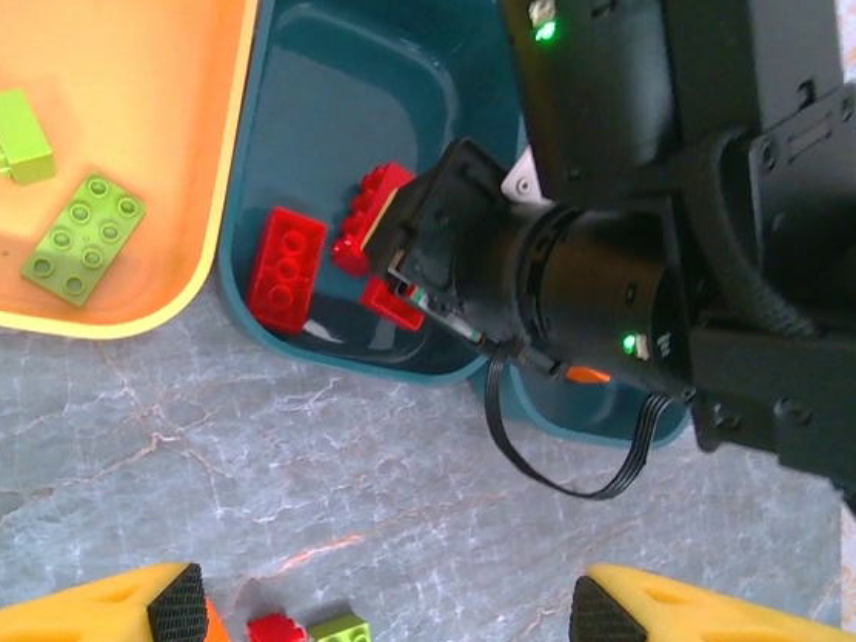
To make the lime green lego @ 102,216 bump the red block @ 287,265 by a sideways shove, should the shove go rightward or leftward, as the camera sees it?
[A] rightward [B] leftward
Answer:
[A] rightward
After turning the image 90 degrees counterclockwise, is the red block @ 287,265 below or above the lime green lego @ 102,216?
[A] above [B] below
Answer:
[A] above
